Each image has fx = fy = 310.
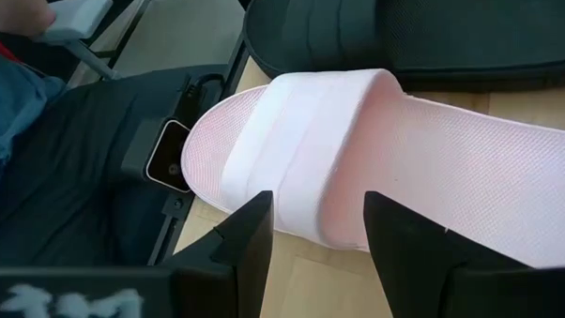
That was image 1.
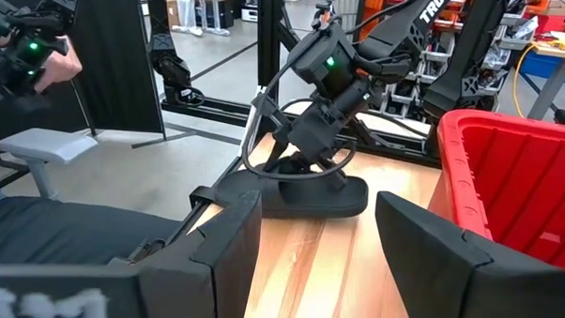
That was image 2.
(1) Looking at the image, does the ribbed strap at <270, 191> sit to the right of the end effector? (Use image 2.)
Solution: Nope
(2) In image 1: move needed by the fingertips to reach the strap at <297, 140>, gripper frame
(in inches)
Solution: Left 0.2 inches, up 0.2 inches, forward 2.2 inches
